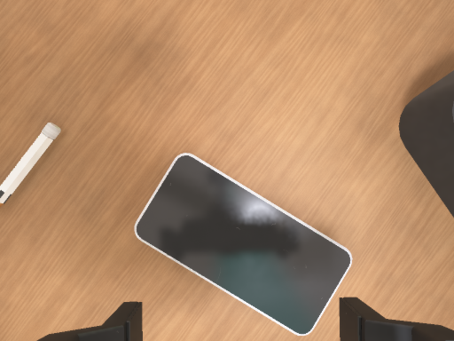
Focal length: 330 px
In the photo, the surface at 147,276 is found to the left of the gripper.
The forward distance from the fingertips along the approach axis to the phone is 8 cm.
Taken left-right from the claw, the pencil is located 15 cm left.
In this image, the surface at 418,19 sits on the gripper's right.
